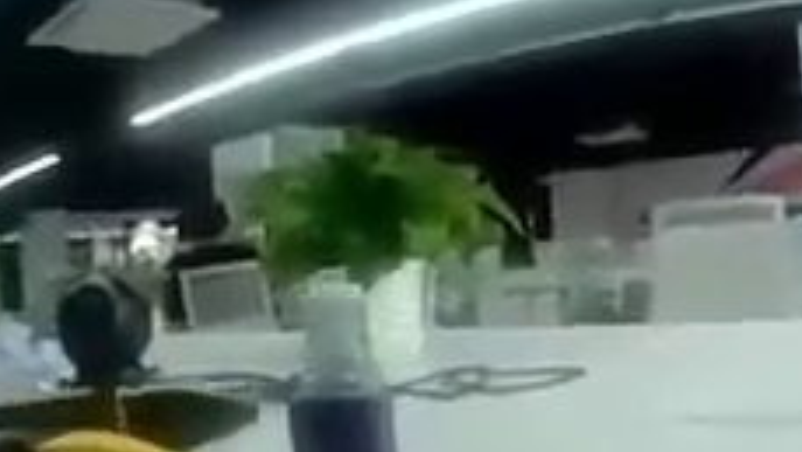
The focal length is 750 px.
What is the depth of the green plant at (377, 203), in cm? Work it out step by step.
True span ~ 18.9 cm
Opposite edges: (356, 130), (396, 265)
Apparent span = sqrt((396 - 356)**2 + (265 - 130)**2) = 141 px
Depth = focal length * true span / apparent span = 750 * 18.9 / 141 = 100.5 cm
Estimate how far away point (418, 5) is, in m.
4.238
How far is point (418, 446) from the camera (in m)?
0.513
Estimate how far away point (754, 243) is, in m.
1.371
